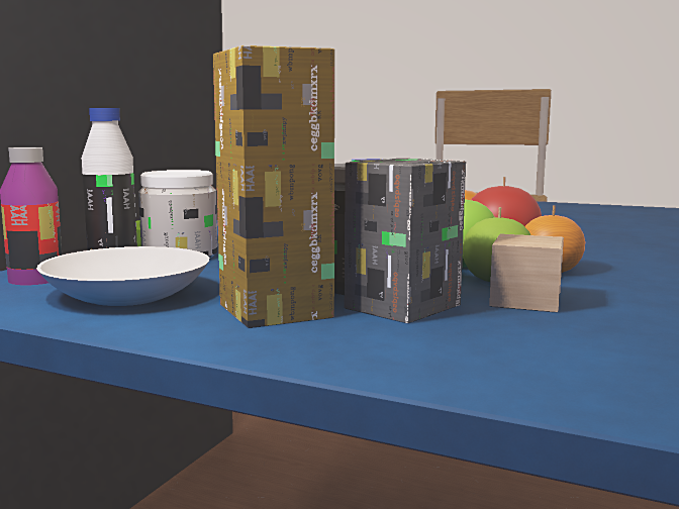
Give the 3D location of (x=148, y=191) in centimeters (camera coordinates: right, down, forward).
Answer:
(-20.4, -6.7, 74.4)

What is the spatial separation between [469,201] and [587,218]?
440 mm

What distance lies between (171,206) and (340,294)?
0.22 metres

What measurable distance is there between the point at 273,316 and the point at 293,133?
13.7 cm

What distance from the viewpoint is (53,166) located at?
1124 mm

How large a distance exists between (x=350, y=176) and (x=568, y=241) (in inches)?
9.91

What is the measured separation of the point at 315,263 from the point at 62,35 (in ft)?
2.64

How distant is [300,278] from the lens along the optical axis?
53.7 centimetres

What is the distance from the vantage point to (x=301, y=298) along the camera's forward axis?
540mm

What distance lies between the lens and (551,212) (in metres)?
1.17

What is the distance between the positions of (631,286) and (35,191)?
1.827 ft

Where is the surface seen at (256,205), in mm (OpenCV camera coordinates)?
(-60, -36, 511)

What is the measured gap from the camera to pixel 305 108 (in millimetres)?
514

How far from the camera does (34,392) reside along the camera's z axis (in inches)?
44.37

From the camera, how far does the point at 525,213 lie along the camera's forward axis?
76.8 cm

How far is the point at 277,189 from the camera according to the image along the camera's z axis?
1.693 ft

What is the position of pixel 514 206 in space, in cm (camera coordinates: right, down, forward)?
(18.7, -5.1, 76.7)

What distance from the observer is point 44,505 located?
45.95 inches

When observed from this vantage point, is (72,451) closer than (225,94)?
No
